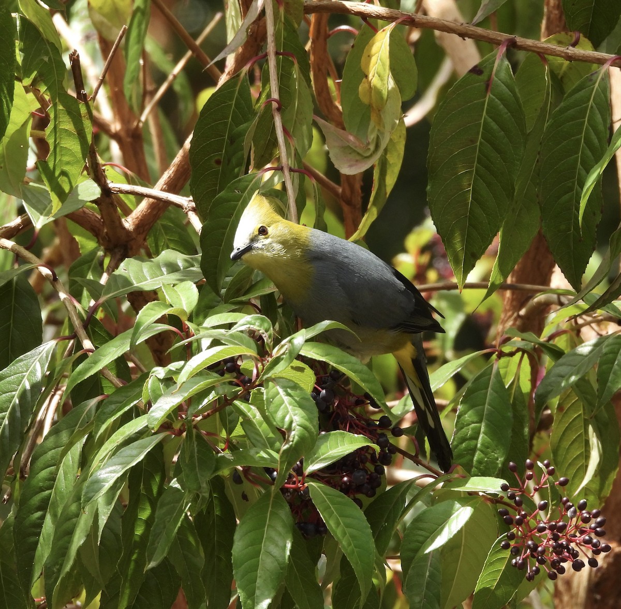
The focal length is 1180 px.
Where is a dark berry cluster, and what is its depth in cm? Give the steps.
Position in the image: (347, 467)
Endpoints: (321, 534), (344, 376)
Size in pixels = √((344 - 321)² + (534 - 376)²) = 160 px
True size ≈ 9.0 cm
Distance from the camera = focal length × true size / size in pixels = 1180 × 9.0 / 160 = 66.4 cm
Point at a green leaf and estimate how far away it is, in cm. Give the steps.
Position in the image: (528, 172)
Endpoints: (488, 295), (541, 60)
Size in pixels = √((541 - 488)² + (295 - 60)²) = 241 px
True size ≈ 14.9 cm
Distance from the camera = focal length × true size / size in pixels = 1180 × 14.9 / 241 = 73.0 cm
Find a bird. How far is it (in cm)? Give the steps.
Position in the image: (347, 299)
Endpoints: (248, 204), (451, 453)
Size in pixels = √((451 - 248)² + (453 - 204)²) = 321 px
True size ≈ 22.5 cm
Distance from the camera = focal length × true size / size in pixels = 1180 × 22.5 / 321 = 82.7 cm
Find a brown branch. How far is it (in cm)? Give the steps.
Position in the image: (99, 174)
Endpoints: (72, 52), (117, 245)
Size in pixels = √((117 - 72)² + (245 - 52)²) = 198 px
True size ≈ 13.6 cm
Distance from the camera = focal length × true size / size in pixels = 1180 × 13.6 / 198 = 81.1 cm
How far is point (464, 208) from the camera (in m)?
0.703
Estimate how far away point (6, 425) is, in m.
0.685
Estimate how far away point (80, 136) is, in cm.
72.1
